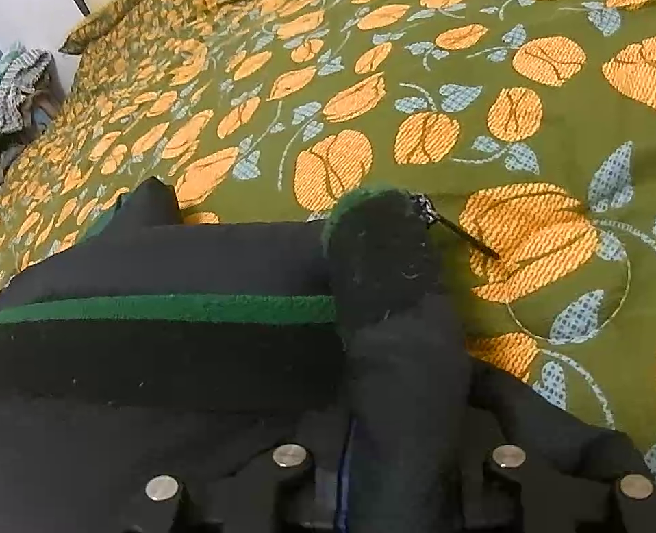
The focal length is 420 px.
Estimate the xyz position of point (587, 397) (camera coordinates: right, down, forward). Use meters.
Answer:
(0.063, 0.034, 0.087)

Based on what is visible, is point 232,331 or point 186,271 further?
point 186,271

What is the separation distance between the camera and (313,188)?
180 mm

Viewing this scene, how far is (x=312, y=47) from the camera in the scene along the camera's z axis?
276 mm

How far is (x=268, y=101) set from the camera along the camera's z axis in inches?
10.14

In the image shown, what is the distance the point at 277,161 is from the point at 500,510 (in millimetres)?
182

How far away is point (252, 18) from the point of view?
1.657 ft

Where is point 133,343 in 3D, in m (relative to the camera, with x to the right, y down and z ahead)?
(-0.060, 0.023, 0.118)

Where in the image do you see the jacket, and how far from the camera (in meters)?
(131, 373), 0.119 meters

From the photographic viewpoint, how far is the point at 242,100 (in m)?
0.283

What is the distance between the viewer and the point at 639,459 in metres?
0.065

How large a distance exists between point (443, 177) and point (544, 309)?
0.065 meters

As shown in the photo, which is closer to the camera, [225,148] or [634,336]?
[634,336]

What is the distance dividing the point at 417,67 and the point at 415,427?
0.178 metres

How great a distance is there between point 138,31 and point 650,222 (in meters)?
1.467

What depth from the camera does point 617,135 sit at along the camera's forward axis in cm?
11.4

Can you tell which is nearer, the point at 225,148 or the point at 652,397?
the point at 652,397

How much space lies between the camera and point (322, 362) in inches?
4.39
